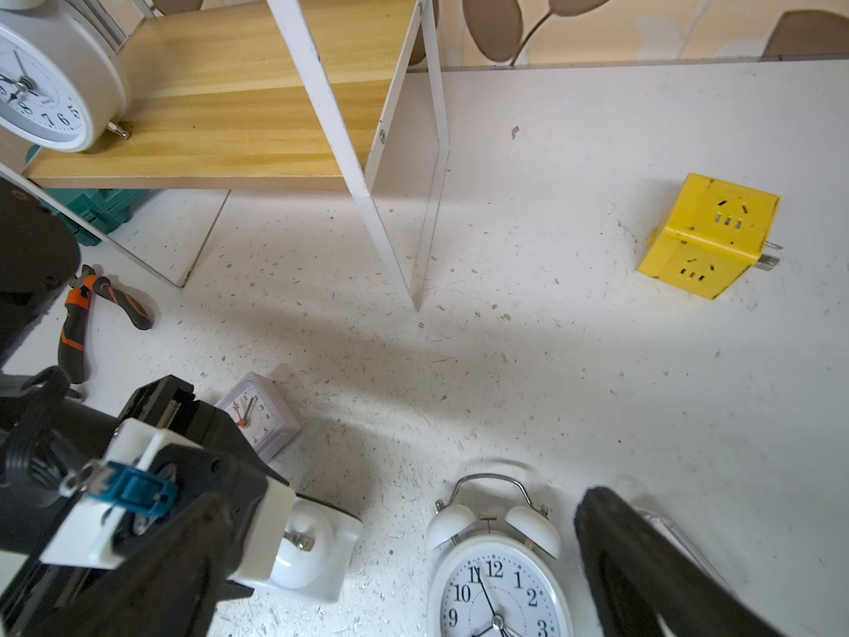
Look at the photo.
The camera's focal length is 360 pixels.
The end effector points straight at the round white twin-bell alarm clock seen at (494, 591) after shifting 0.057 meters right and 0.150 meters down.
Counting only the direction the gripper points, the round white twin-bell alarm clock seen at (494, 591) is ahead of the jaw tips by 0.061 meters.
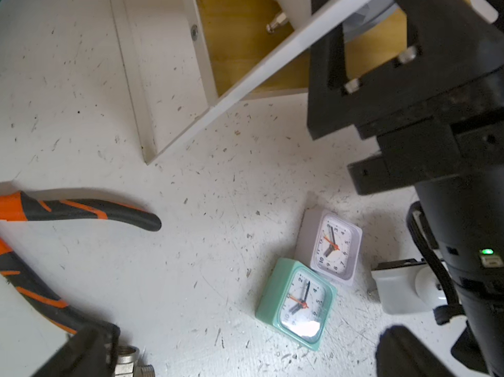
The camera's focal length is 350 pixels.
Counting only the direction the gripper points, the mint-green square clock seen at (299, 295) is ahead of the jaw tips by 0.165 meters.
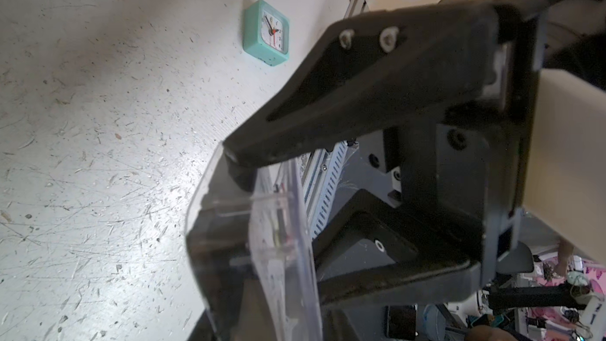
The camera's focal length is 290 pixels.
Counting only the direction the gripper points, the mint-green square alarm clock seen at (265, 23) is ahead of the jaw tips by 0.347 meters.
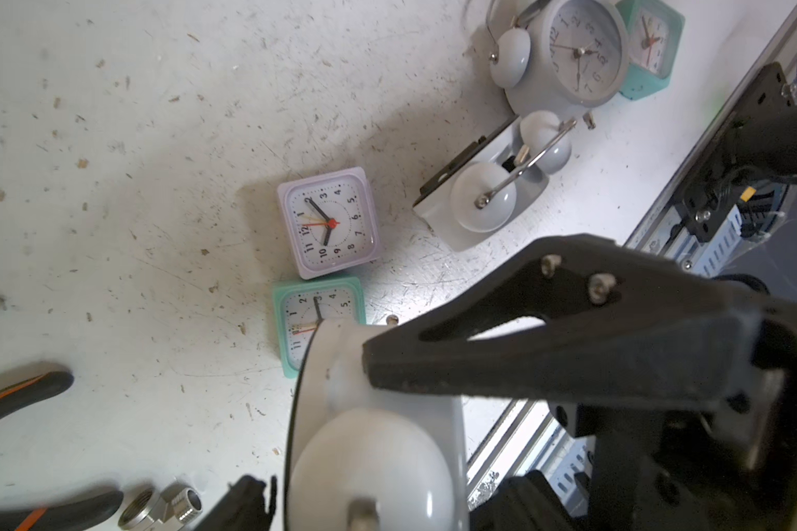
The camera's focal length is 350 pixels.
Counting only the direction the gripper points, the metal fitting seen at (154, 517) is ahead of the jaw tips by 0.077 meters.
